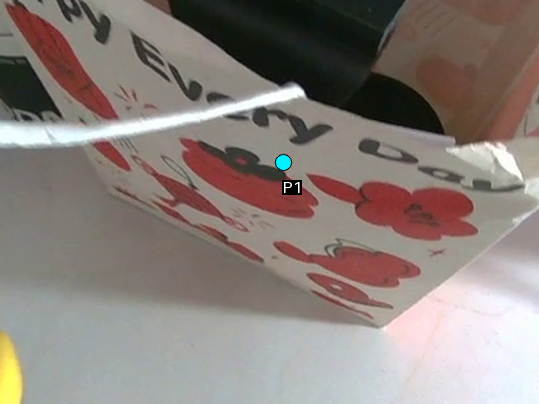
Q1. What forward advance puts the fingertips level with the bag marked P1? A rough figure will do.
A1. Along where the gripper points, the separation between its tips and the bag marked P1 is 12cm.

